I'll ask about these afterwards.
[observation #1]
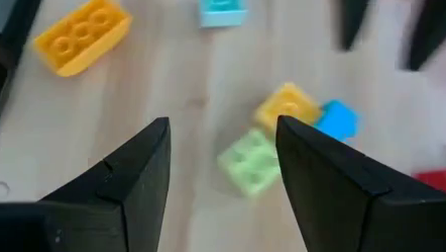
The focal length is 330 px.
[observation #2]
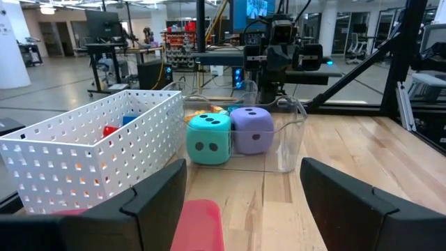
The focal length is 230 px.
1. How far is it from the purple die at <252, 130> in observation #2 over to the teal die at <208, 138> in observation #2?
9.5 centimeters
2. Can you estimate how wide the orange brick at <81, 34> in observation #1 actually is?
3.6 centimeters
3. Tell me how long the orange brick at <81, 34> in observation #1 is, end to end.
6.5 centimeters
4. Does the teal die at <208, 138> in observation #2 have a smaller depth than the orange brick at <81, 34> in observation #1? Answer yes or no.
no
